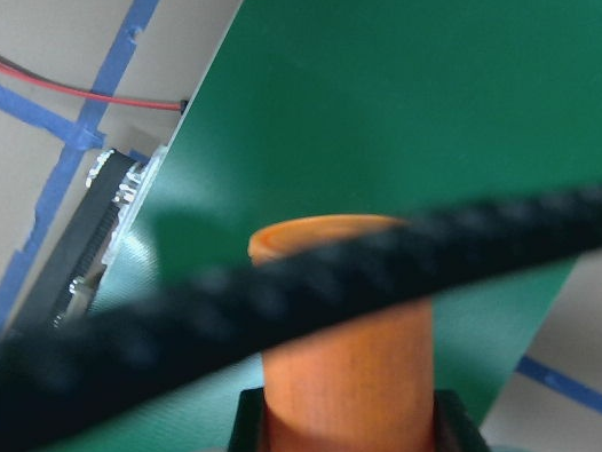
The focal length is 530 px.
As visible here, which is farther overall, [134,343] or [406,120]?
[406,120]

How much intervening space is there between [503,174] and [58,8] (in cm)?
20.5

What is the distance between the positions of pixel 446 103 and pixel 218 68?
0.260 ft

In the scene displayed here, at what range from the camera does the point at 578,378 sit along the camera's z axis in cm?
27.7

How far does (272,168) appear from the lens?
0.598ft

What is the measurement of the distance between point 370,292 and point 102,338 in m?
0.066

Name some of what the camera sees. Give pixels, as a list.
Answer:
- blurred cable (303, 298)

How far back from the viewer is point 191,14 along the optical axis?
0.244 m

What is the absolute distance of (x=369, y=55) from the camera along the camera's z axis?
17.9 cm

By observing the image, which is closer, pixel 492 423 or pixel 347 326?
pixel 347 326

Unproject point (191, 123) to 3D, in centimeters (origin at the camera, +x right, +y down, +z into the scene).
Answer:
(-3.7, -3.5, 18.0)

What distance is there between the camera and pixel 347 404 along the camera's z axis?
0.436 feet

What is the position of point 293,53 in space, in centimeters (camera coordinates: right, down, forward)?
(-0.2, -5.8, 17.7)

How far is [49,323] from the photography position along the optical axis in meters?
0.201

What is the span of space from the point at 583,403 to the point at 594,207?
0.473 ft

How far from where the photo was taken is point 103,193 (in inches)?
8.31

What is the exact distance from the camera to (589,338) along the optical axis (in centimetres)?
27.4

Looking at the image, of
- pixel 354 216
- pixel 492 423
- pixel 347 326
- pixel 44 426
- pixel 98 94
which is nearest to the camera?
pixel 44 426
